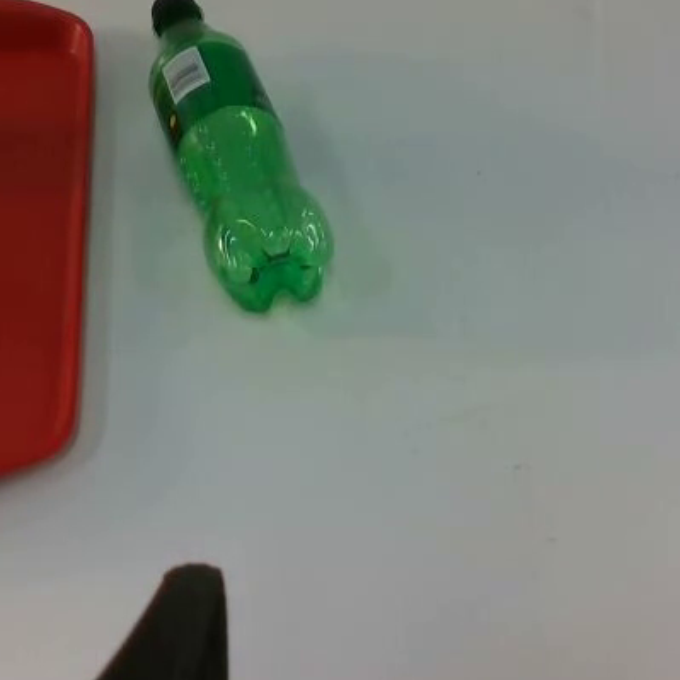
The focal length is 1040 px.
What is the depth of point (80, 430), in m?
0.475
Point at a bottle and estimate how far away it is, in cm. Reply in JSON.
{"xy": [266, 229], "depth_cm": 48.7}
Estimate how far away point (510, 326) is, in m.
0.506
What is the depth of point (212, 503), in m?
0.447
